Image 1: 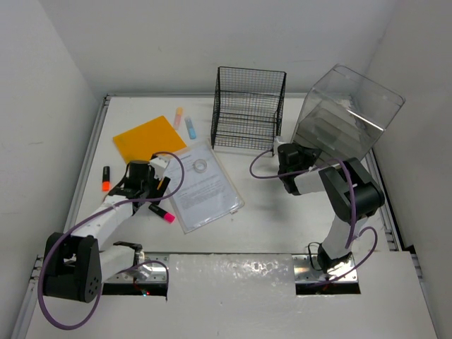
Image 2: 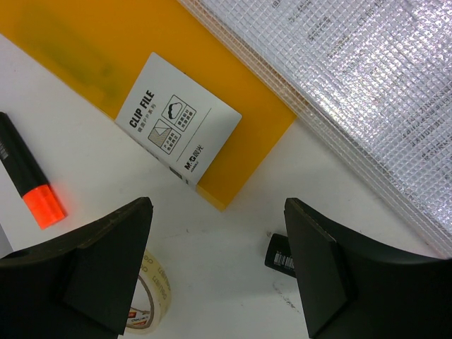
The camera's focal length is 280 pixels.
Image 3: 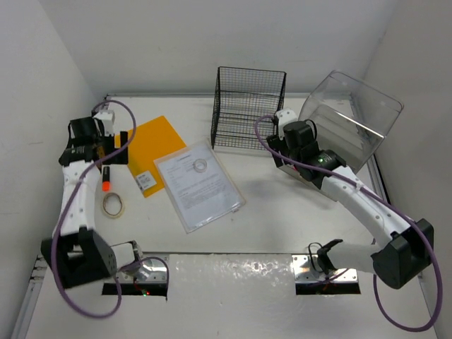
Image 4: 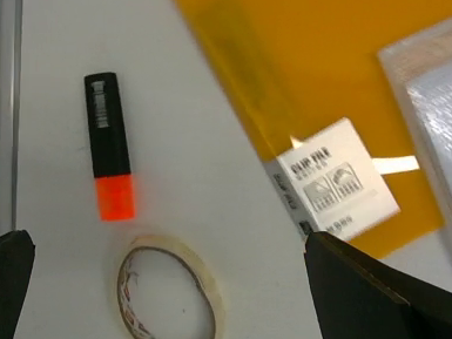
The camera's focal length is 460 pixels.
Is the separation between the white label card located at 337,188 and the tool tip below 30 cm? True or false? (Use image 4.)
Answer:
true
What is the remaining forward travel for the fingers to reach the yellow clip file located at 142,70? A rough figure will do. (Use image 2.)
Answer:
8 cm
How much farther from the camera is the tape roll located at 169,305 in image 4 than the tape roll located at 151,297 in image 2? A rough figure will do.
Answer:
13 cm
